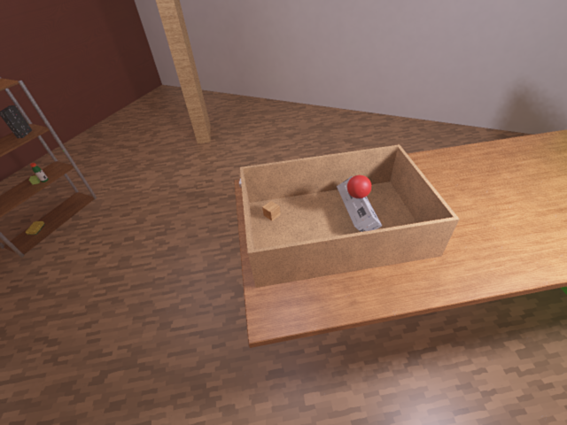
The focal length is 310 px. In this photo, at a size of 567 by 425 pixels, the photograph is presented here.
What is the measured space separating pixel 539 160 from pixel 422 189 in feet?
2.302

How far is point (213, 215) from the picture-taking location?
87.16 inches

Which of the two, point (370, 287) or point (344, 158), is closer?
point (370, 287)

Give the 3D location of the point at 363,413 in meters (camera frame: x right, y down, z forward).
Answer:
(0.336, 0.842, 1.297)

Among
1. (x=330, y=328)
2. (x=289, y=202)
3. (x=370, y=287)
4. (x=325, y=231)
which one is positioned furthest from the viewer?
(x=289, y=202)

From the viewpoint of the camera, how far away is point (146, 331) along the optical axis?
161.5cm

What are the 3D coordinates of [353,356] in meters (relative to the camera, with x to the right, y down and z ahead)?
(0.329, 0.681, 1.463)

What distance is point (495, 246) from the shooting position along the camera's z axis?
100.4 cm

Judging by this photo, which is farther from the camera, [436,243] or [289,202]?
[289,202]

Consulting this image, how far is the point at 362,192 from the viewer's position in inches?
40.07

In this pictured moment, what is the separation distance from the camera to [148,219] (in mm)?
2229

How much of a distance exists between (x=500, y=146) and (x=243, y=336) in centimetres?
151.7

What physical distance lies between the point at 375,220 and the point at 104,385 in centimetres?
144.0

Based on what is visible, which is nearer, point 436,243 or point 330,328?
point 330,328

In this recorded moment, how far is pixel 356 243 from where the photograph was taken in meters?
0.875

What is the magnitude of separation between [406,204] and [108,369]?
5.108 feet

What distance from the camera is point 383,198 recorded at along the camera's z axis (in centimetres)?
119.5

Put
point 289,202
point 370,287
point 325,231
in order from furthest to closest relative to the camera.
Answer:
point 289,202 → point 325,231 → point 370,287

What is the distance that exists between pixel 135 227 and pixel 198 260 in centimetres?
59.0

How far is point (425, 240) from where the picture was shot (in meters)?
0.916

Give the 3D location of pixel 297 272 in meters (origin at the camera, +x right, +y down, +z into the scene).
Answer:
(0.041, 0.179, 0.925)

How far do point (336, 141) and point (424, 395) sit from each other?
207.5cm

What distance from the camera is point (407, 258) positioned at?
96.6 centimetres
